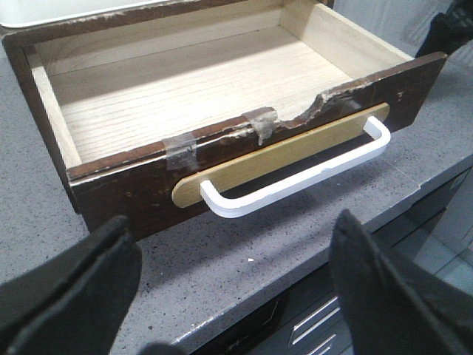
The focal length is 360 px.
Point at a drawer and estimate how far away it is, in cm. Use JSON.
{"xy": [151, 97], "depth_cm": 36.2}
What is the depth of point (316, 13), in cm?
42.2
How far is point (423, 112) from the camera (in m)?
0.55
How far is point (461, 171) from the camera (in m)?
0.51
